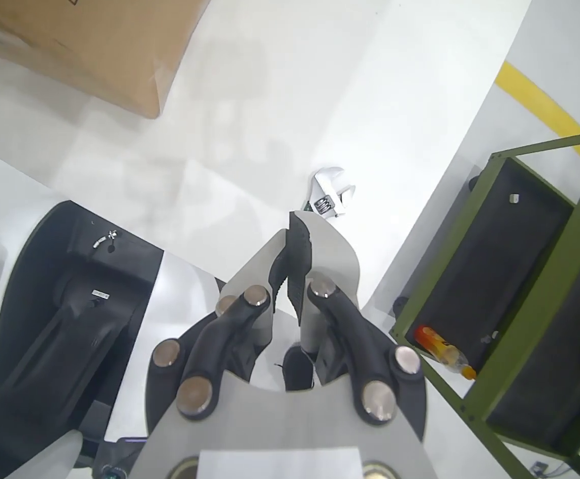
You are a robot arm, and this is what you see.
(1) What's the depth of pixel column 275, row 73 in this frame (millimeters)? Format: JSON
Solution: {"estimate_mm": 203}
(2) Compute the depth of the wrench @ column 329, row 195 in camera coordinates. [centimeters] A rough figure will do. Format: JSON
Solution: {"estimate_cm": 21}
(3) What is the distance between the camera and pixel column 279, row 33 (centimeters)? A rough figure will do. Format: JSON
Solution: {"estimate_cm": 20}
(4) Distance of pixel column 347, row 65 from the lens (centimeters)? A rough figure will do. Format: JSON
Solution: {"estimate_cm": 20}
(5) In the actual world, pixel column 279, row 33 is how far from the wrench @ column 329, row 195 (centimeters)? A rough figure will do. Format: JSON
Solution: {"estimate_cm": 15}
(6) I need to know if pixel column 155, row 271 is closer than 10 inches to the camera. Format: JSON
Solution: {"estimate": false}
